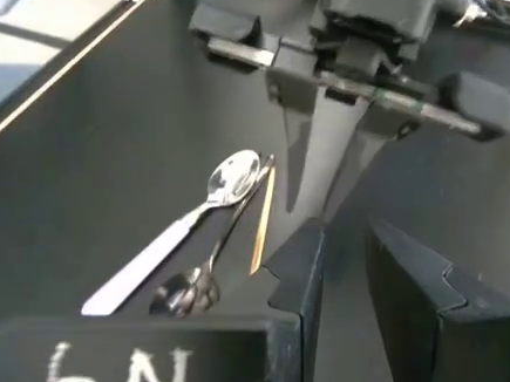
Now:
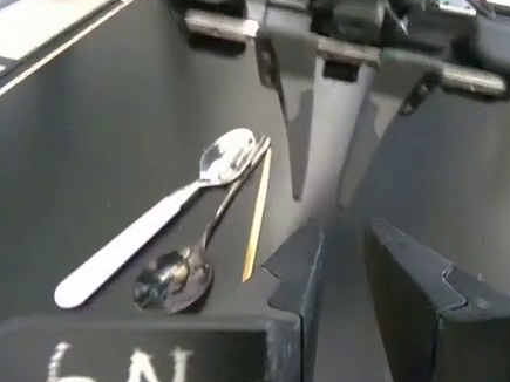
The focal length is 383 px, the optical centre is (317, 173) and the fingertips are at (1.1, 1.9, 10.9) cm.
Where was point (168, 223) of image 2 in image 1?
[178, 245]
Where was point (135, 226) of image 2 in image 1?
[146, 252]
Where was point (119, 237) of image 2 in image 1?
[131, 263]
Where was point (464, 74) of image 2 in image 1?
[446, 117]
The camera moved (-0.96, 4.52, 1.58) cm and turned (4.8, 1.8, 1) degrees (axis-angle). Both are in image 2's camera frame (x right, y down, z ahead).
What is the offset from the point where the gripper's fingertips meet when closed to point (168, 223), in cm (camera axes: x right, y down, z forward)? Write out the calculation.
Same point in image 1: (178, 245)
Lens distortion: small
Corrected for the turn = (178, 245) rotated by (-4.8, -1.8, -1) degrees = (163, 283)
Disparity in y = 283 - 223 = 60 px
Pixels from centre = 283 - 173 = 110 px
Depth = (focal length × move down - pixels from centre × move ahead) / disparity = (383 × 4.52 - 110 × 1.58) / 60 = (1731.16 - 173.8) / 60 = 1557.36 / 60 = 26.0 cm
Right of the camera = (x - centre x) × depth / focal length = (168 - 317) × 26.0 / 383 = -10.1 cm
Down from the camera = (y - centre y) × depth / focal length = (223 - 173) × 26.0 / 383 = 3.4 cm
From the fingertips = (right, down, depth) - fingertips = (-10.1, 3.4, 26.0) - (1.1, 1.9, 10.9) = (-11.2, 1.5, 15.1) cm
Would the fingertips close on that exact spot? no
